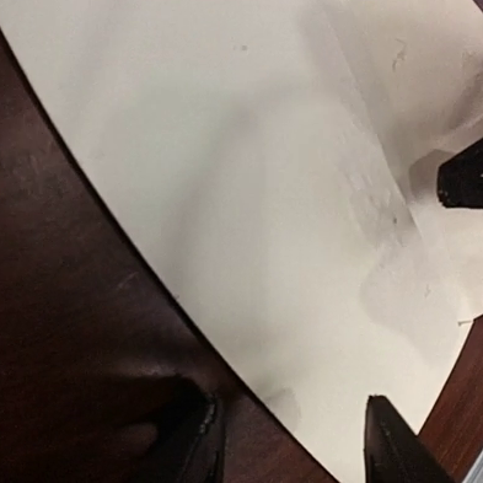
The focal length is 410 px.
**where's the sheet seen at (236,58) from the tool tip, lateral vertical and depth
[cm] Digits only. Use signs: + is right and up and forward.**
-1.6, 7.8, 4.7

